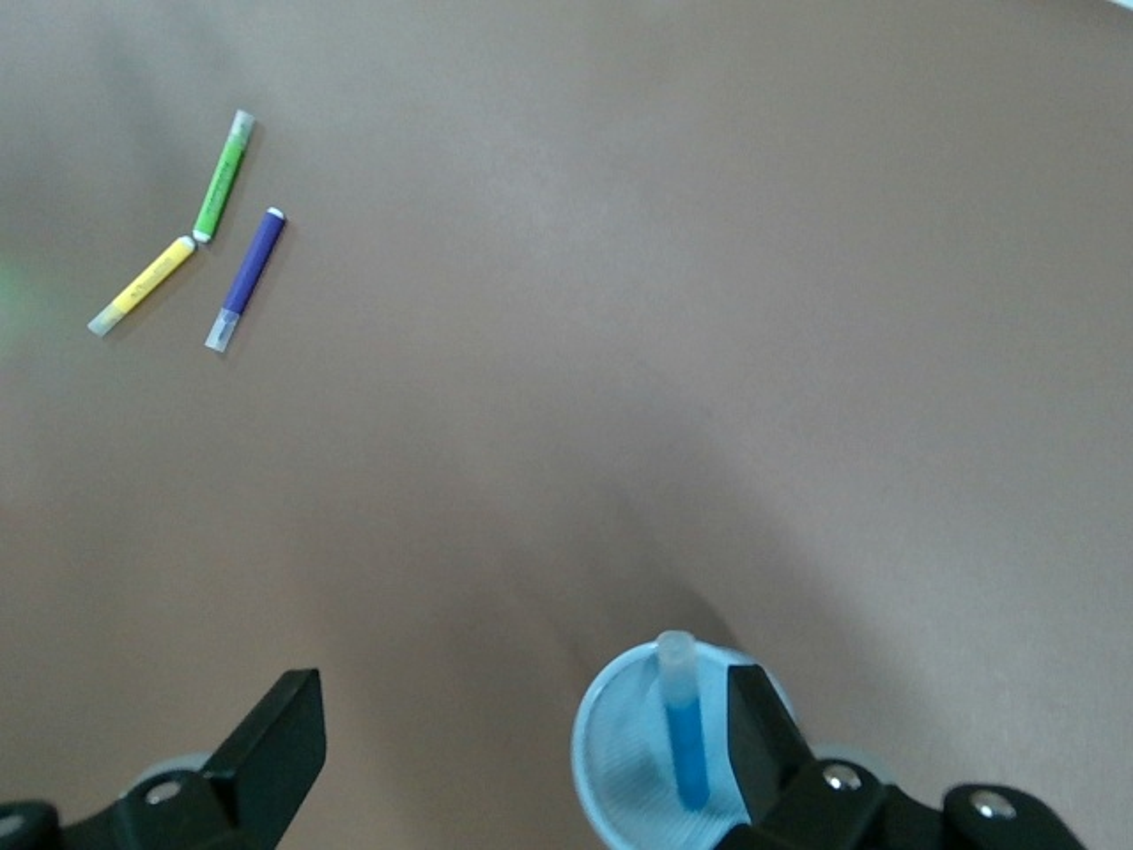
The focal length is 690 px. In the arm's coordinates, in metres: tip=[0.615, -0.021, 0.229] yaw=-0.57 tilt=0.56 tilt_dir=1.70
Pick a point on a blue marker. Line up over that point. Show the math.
Blue marker: at (682, 726)
Spot straight below the gripper: (662, 661)
Gap right in the picture ≈ -0.002 m
Gap up in the picture ≈ -0.029 m
Picture right, in the arm's axes = (cos(yaw), sin(yaw)) = (cos(-0.57), sin(-0.57)) = (0.842, -0.540)
Picture up, in the arm's axes = (-sin(yaw), cos(yaw)) = (0.540, 0.842)
Move = gap right × picture right + gap up × picture up = -0.002 × (0.842, -0.540) + (-0.029) × (0.540, 0.842) = (-0.017, -0.023) m
New position = tip + move = (0.615, -0.021) + (-0.017, -0.023) = (0.598, -0.044) m
Distance to move = √((-0.017)² + (-0.023)²) = 0.029 m
Lined up to begin with (within 0.02 m)? 0.029 ≥ 0.02, so no
